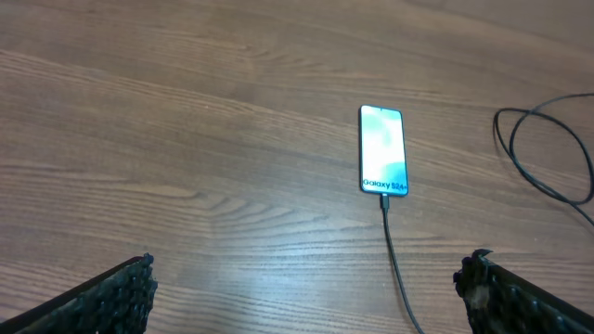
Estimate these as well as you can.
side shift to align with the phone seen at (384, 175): 13 cm to the right
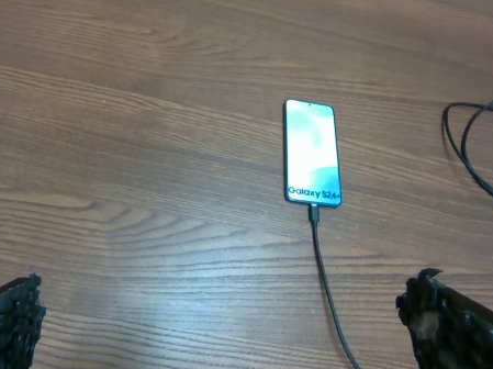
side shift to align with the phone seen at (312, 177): 13 cm to the right
